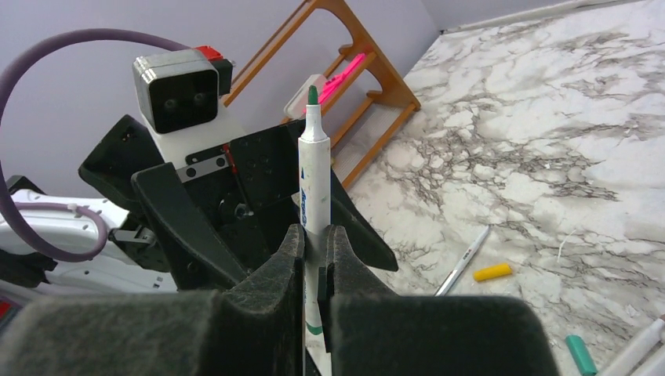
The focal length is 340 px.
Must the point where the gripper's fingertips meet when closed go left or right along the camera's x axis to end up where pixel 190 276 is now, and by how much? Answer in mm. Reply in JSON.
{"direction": "left", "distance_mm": 76}

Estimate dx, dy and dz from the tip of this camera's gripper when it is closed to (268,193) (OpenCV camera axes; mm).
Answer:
(-38, -16, 80)

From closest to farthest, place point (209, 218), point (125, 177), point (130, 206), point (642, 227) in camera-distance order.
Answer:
1. point (209, 218)
2. point (125, 177)
3. point (130, 206)
4. point (642, 227)

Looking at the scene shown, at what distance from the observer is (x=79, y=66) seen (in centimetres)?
60.1

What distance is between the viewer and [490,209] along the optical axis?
1.451ft

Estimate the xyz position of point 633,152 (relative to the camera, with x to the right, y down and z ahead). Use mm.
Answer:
(325, -41, 366)

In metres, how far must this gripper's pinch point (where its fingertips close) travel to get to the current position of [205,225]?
0.07

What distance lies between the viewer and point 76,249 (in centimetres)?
35.8

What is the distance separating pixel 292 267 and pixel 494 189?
42.8cm

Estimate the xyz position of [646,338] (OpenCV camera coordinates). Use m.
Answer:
(0.243, 0.116, 0.263)

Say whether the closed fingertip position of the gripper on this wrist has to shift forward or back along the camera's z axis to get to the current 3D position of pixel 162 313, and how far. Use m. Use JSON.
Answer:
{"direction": "back", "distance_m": 0.116}

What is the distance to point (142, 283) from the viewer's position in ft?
1.50

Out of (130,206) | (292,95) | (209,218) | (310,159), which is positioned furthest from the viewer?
(292,95)

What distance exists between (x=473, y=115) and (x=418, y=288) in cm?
31.7

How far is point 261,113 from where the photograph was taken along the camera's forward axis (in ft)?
2.50

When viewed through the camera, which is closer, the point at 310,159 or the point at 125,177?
the point at 310,159

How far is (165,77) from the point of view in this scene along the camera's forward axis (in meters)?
0.18

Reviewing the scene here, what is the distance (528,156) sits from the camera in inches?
17.86

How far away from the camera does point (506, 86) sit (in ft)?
1.85

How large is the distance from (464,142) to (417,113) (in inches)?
6.71

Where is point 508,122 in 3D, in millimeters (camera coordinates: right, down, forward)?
(264, -103, 513)

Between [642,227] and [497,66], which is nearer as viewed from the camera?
[642,227]

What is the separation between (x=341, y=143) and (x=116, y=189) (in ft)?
1.98

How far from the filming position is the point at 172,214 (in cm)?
17.6

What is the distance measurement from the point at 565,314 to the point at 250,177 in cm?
31.5

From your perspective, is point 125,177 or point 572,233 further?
point 572,233

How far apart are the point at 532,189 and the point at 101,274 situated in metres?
0.56
